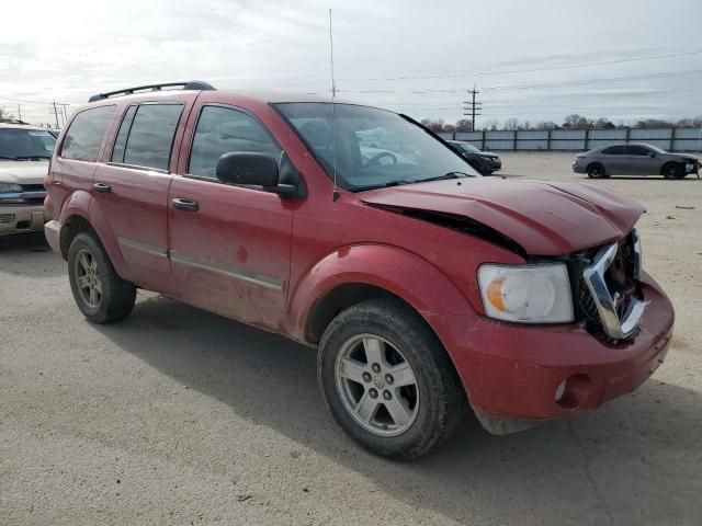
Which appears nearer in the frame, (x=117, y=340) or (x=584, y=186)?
(x=584, y=186)

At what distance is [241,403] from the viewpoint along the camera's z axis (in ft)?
11.8

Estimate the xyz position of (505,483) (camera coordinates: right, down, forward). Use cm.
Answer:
(73, 105, 280)

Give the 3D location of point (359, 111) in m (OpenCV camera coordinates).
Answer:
(0.06, -1.05, 4.09)

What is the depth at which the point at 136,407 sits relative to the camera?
140 inches

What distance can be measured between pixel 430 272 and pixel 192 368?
2170 mm

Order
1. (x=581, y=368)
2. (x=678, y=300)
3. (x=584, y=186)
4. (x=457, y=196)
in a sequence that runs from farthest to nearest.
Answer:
(x=678, y=300), (x=584, y=186), (x=457, y=196), (x=581, y=368)

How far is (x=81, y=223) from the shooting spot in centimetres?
504

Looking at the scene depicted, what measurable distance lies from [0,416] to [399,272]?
8.24ft

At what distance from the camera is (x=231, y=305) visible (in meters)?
3.71

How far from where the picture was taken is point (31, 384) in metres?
3.89

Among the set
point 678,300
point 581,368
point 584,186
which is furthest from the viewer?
point 678,300

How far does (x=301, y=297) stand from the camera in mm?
3223

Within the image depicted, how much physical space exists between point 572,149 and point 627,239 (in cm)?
5507

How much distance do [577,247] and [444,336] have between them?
0.71m

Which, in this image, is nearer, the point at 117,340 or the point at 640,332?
the point at 640,332

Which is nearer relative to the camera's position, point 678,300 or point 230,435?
point 230,435

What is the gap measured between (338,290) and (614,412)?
1.79 m

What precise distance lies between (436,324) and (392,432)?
67 cm

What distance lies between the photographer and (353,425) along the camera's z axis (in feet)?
10.1

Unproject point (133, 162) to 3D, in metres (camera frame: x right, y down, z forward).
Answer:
(-1.63, -0.75, 4.41)

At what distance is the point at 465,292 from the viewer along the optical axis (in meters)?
2.60

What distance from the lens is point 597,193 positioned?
3455 mm
